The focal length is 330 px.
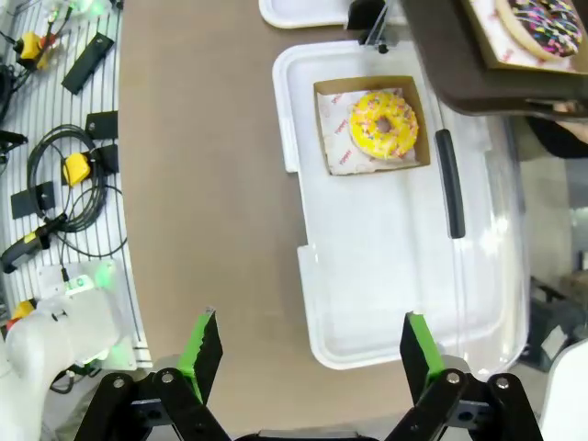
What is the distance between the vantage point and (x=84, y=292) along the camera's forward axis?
0.553 meters

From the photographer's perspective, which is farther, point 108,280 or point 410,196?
point 108,280

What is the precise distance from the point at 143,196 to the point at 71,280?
0.298 metres

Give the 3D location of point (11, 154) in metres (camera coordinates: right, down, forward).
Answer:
(-0.708, -0.183, 0.598)

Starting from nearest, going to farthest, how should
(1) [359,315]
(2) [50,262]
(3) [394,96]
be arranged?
1. (3) [394,96]
2. (1) [359,315]
3. (2) [50,262]

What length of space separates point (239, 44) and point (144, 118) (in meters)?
0.182

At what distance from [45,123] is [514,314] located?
93.9cm

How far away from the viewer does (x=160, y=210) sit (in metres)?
0.460

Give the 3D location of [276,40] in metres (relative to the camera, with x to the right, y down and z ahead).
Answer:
(-0.028, -0.283, 0.449)

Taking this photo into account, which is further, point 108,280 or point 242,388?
point 108,280

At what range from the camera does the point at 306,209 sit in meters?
0.448

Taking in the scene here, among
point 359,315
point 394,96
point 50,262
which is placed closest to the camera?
point 394,96

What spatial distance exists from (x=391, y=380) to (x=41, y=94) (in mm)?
960

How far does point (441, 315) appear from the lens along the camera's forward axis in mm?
454

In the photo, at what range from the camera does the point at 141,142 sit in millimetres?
456

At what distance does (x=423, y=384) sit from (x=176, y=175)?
438 millimetres

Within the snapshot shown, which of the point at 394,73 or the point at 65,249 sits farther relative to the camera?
the point at 65,249

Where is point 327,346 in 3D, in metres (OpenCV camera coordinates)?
(0.046, 0.168, 0.450)

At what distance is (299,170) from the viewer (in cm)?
43.4

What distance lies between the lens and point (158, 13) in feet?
1.467

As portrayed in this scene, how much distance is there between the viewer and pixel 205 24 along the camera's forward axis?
0.448 metres

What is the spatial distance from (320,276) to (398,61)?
1.080ft

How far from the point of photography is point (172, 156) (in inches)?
18.00
